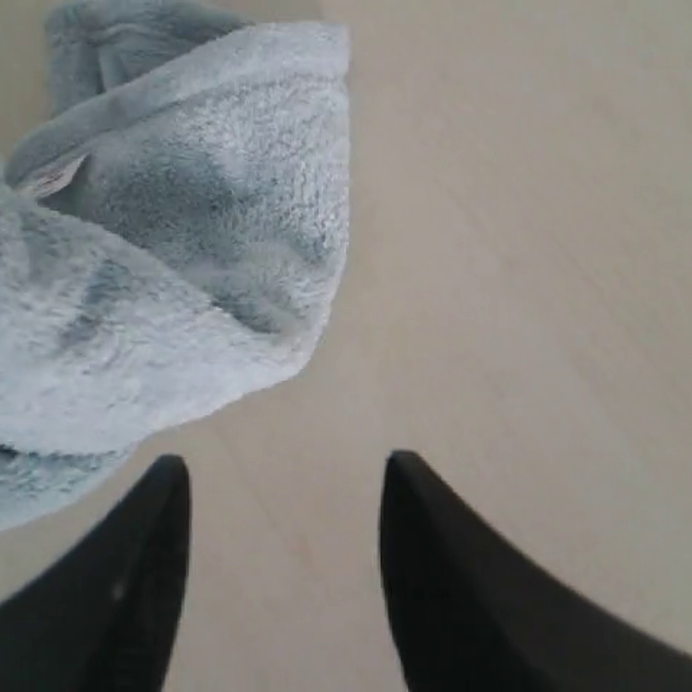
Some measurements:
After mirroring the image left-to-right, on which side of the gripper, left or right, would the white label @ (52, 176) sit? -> right
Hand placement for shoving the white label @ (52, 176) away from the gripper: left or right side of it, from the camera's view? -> right
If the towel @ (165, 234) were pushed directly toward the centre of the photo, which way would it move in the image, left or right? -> right
